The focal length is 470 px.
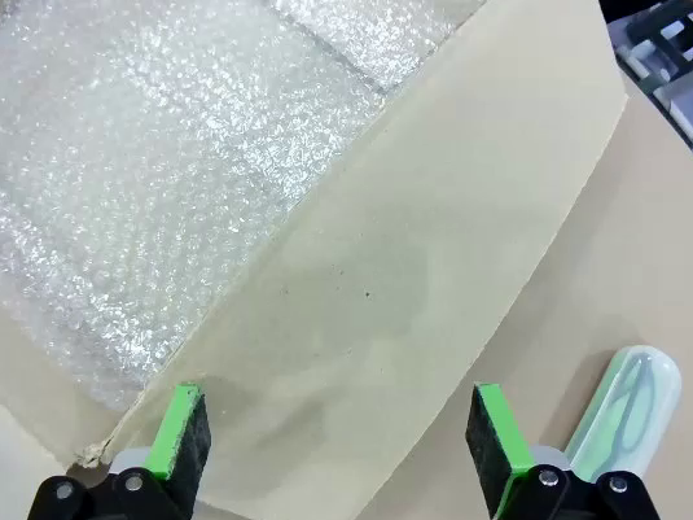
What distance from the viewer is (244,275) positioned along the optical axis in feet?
0.485

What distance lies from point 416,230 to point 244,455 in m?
0.109

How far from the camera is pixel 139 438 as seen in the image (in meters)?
0.134

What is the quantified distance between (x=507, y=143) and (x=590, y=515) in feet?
0.541

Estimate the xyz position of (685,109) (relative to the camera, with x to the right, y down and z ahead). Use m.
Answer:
(1.371, -0.631, 1.484)

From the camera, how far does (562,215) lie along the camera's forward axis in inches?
9.62

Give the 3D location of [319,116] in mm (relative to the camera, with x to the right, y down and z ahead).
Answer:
(-16, -81, 256)

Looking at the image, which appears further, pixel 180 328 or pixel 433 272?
pixel 180 328

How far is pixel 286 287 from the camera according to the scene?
6.14 inches

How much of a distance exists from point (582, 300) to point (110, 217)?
0.947 feet

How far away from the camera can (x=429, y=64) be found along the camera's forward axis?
17.2 cm

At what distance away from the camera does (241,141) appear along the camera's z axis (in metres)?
0.245

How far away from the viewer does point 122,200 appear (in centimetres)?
22.8

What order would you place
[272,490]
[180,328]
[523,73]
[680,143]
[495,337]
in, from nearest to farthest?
[272,490], [523,73], [180,328], [495,337], [680,143]

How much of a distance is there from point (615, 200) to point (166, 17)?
32.6 cm

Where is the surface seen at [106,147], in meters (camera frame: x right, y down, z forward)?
(-0.132, -0.062, 0.230)

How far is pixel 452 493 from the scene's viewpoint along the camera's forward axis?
248 millimetres

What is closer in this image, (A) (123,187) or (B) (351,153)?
(B) (351,153)

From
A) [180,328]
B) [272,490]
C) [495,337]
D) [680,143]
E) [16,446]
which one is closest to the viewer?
[16,446]

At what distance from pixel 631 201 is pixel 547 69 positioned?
0.153 metres

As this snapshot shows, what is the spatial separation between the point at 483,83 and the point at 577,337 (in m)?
0.180

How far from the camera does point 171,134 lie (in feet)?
0.780
